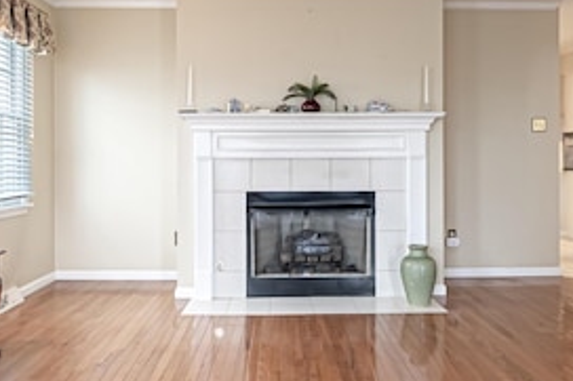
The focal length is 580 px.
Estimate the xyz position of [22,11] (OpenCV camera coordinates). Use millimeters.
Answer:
(-2074, -1412, 4499)

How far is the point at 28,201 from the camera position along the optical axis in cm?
494

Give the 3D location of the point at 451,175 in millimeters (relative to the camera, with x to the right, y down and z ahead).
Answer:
(1614, -158, 5713)

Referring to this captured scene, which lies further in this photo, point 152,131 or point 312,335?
point 152,131

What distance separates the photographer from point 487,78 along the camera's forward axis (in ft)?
18.7

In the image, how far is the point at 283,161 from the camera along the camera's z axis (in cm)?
484

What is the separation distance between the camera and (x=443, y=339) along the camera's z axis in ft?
12.5

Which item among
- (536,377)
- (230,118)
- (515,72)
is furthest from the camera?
(515,72)

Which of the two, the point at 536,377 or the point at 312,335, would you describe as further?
the point at 312,335

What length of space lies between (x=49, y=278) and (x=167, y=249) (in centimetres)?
109

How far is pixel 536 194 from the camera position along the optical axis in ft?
18.8

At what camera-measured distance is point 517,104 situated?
572 cm

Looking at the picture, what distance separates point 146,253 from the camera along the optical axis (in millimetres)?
5589

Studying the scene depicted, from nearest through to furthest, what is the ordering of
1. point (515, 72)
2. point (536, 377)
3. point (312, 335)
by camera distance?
1. point (536, 377)
2. point (312, 335)
3. point (515, 72)

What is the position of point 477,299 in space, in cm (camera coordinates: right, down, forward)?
(157, 89, 488)

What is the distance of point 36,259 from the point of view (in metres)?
5.17

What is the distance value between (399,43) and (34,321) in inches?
141

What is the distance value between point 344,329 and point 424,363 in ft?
2.57

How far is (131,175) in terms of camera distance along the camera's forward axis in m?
5.50

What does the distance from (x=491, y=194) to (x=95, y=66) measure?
4008 millimetres

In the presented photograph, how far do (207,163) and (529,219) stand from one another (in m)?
3.21

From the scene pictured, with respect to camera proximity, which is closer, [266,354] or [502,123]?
[266,354]

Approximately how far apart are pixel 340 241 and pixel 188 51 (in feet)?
6.69
